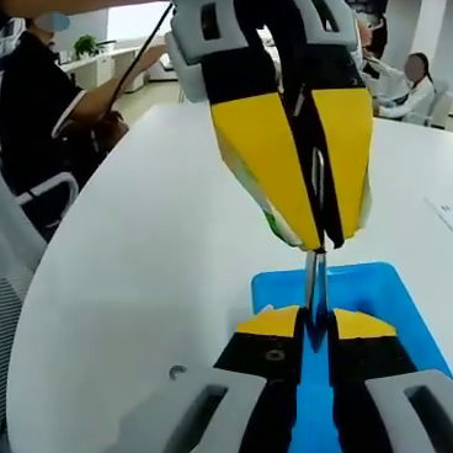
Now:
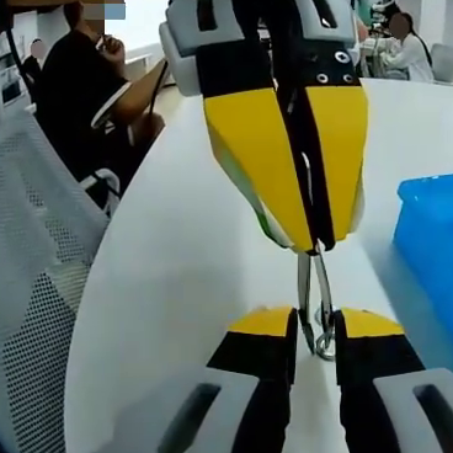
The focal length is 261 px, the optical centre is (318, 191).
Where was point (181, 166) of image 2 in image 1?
[108, 205]
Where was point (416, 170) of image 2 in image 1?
hidden
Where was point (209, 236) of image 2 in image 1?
[110, 286]
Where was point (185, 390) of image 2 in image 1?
on the gripper
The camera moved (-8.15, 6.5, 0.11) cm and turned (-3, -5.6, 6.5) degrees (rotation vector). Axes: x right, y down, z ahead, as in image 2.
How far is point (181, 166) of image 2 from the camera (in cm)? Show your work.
Same point in image 1: (108, 205)
Lens distortion: too large to triangulate
Estimated depth ~ 29.1 cm
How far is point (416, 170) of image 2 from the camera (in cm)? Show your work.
Same point in image 1: hidden, so can't triangulate
Estimated depth ~ 30.5 cm
